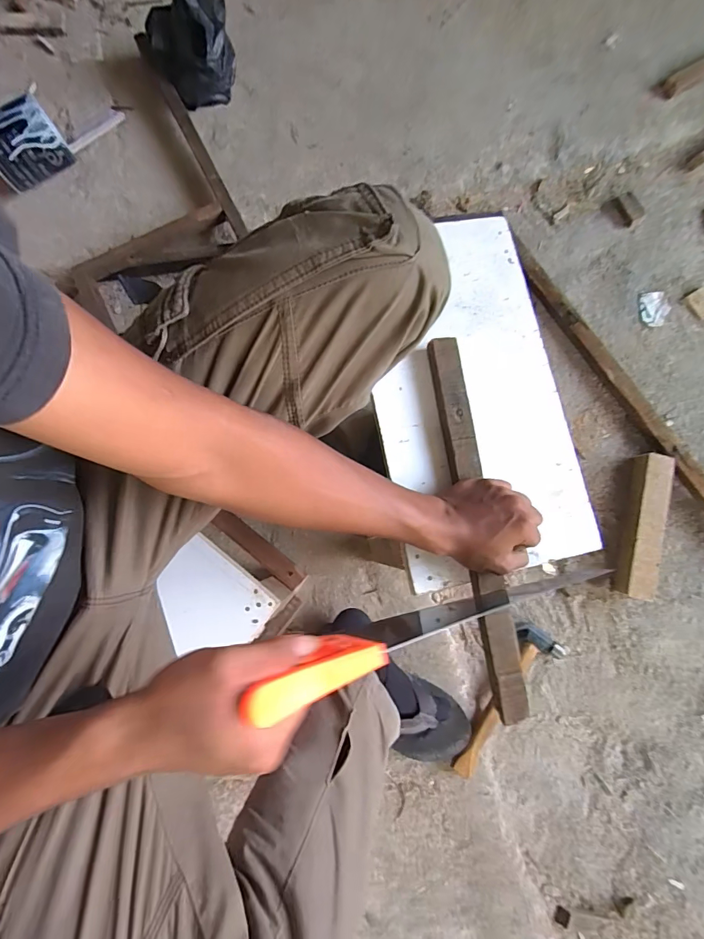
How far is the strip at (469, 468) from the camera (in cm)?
44.5
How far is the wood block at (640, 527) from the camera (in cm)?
69.1
